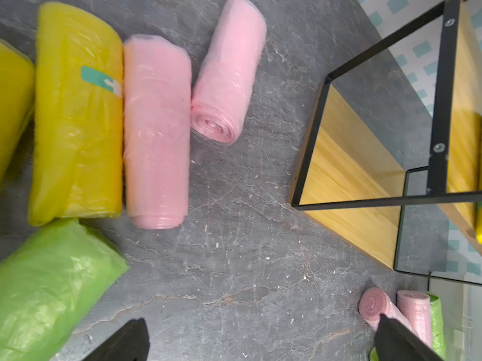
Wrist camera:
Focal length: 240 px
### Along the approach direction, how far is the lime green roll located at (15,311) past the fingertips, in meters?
approx. 0.028 meters

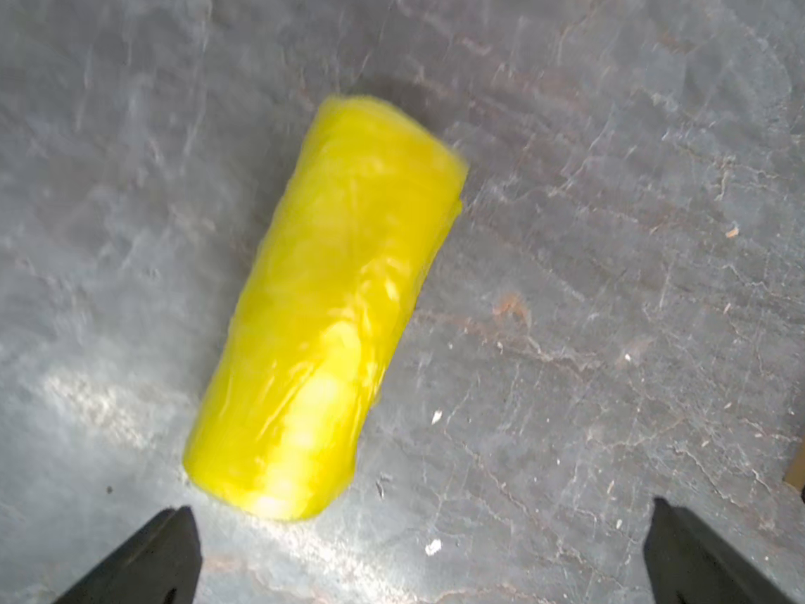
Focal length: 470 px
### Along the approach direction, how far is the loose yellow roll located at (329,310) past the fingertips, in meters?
approx. 0.071 meters

